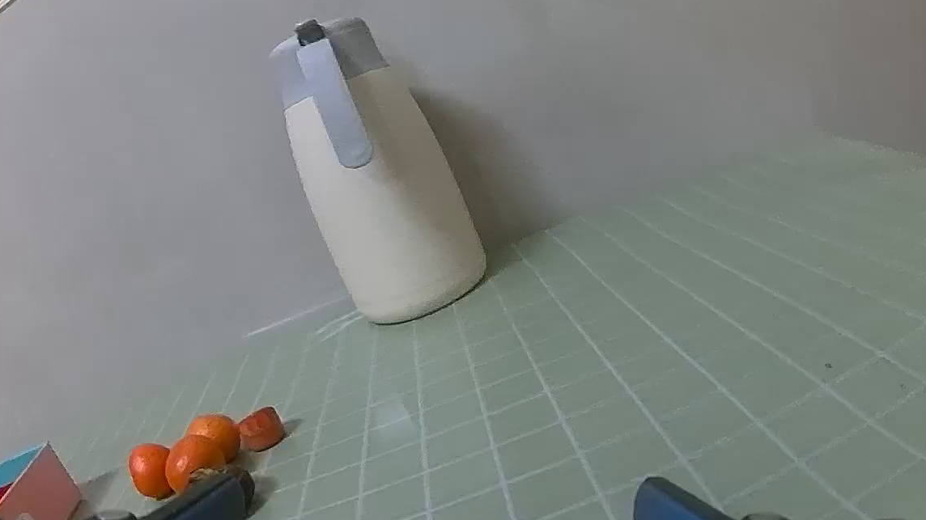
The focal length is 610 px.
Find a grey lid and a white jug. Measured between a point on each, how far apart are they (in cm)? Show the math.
Grey lid: at (354, 47), depth ≈ 45.2 cm
White jug: at (381, 189), depth ≈ 47.1 cm
Gap in the image plane ≈ 12.3 cm
Depth gap = 47.1 - 45.2 = 1.9 cm
Total distance = √(gap in the image plane² + depth gap²) = √(12.3² + 1.9²) = 12.4 cm
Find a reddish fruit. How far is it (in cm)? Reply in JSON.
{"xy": [147, 462], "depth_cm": 37.7}
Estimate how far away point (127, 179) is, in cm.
59.4
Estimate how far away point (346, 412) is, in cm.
40.3
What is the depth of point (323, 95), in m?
0.413
